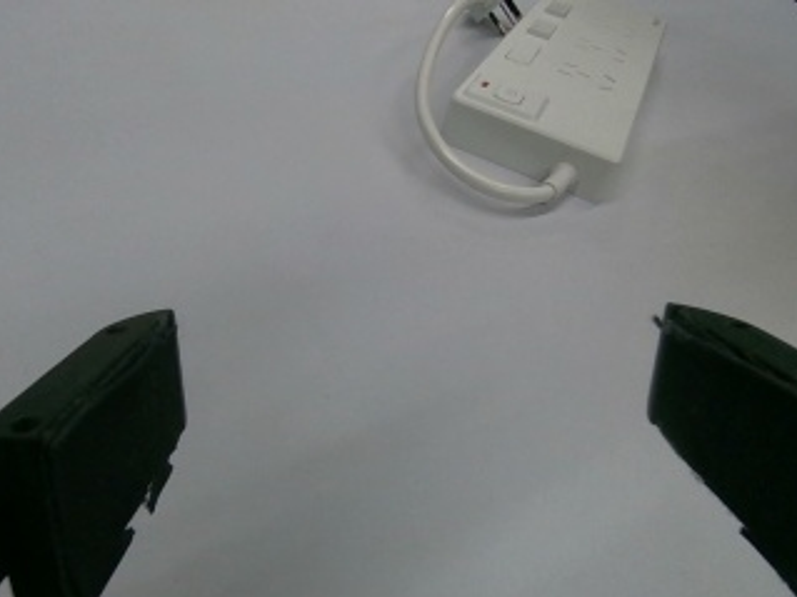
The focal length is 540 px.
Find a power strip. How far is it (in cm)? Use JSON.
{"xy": [545, 106], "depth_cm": 26.9}
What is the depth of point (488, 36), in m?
0.379
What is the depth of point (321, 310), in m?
0.195
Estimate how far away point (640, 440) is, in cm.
17.8
